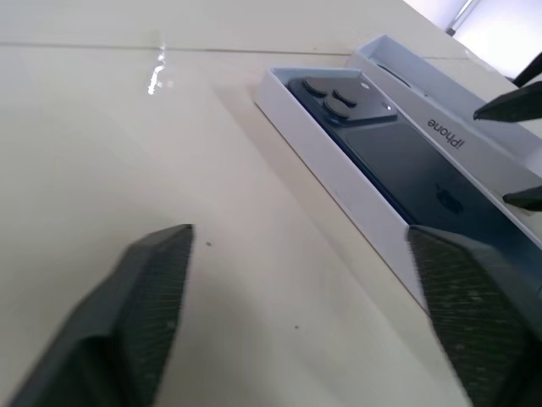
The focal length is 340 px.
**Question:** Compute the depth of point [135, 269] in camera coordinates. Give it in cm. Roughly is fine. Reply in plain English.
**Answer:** From the lens, point [135, 269] is about 7 centimeters away.

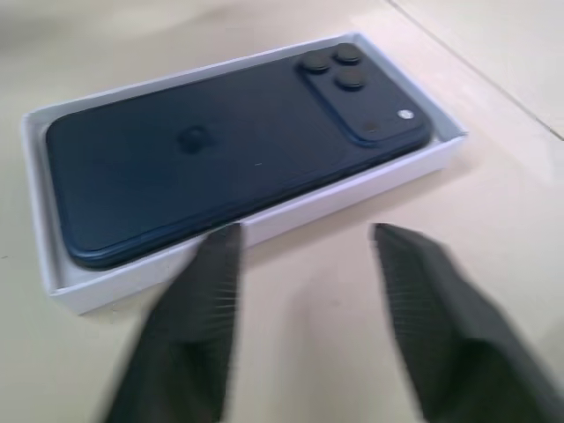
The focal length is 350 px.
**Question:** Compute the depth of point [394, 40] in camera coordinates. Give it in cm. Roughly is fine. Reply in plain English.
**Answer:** From the lens, point [394, 40] is about 26 centimeters away.

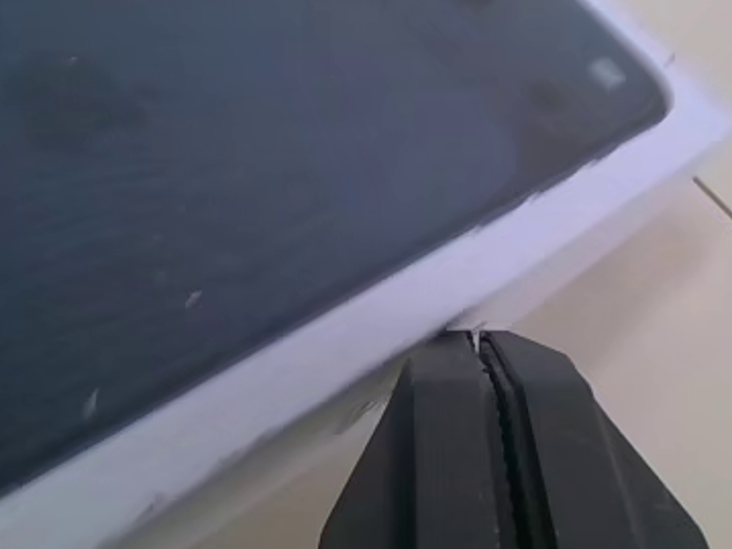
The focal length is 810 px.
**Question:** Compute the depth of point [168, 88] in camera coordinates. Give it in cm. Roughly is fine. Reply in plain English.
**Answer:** From the lens, point [168, 88] is about 11 centimeters away.

